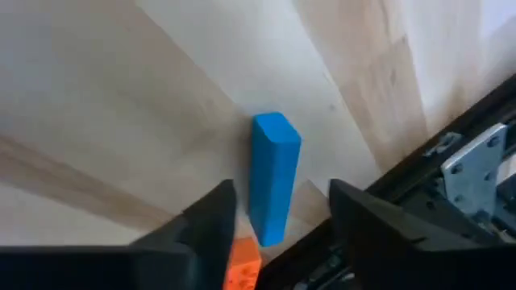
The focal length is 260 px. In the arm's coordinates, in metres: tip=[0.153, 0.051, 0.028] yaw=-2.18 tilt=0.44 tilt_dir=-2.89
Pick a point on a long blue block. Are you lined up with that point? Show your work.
Long blue block: pixel (274, 177)
Where the gripper would land: (279, 176)
Error right in the image: about -0.003 m
Error up in the image: about 0.000 m
Image right, in the arm's axes = (cos(yaw), sin(yaw)) = (cos(-2.18), sin(-2.18)) = (-0.572, -0.820)
Image up, in the arm's axes = (-sin(yaw), cos(yaw)) = (0.820, -0.572)
Move = error right * image right + error up * image up = -0.003 * (-0.572, -0.820) + 0.000 * (0.820, -0.572) = (0.002, 0.002) m
Target = tip + move = (0.153, 0.051) + (0.002, 0.002) = (0.155, 0.053) m
Distance to move = sqrt(0.002^2 + 0.002^2) = 0.003 m
Lined up (within 0.02 m)? 0.003 < 0.02, so yes
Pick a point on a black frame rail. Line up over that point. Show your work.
Black frame rail: pixel (421, 164)
Where the gripper would land: (279, 176)
Error right in the image: about 0.125 m
Error up in the image: about -0.046 m (as if seen from straight overhead; perspective puts the point's pixel above the landing spot)
Image right, in the arm's axes = (cos(yaw), sin(yaw)) = (cos(-2.18), sin(-2.18)) = (-0.572, -0.820)
Image up, in the arm's axes = (-sin(yaw), cos(yaw)) = (0.820, -0.572)
Move = error right * image right + error up * image up = 0.125 * (-0.572, -0.820) + (-0.046) * (0.820, -0.572) = (-0.109, -0.076) m
Target = tip + move = (0.153, 0.051) + (-0.109, -0.076) = (0.044, -0.025) m
Distance to move = sqrt((-0.109)^2 + (-0.076)^2) = 0.133 m
Lined up before moving (within 0.02 m)? 0.133 >= 0.02, so no
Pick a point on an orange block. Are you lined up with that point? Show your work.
Orange block: pixel (241, 270)
Where the gripper would land: (279, 176)
Error right in the image: about -0.019 m
Error up in the image: about -0.085 m
Image right, in the arm's axes = (cos(yaw), sin(yaw)) = (cos(-2.18), sin(-2.18)) = (-0.572, -0.820)
Image up, in the arm's axes = (-sin(yaw), cos(yaw)) = (0.820, -0.572)
Move = error right * image right + error up * image up = -0.019 * (-0.572, -0.820) + (-0.085) * (0.820, -0.572) = (-0.059, 0.064) m
Target = tip + move = (0.153, 0.051) + (-0.059, 0.064) = (0.094, 0.115) m
Distance to move = sqrt((-0.059)^2 + 0.064^2) = 0.087 m
Lined up (within 0.02 m)? 0.087 >= 0.02, so no
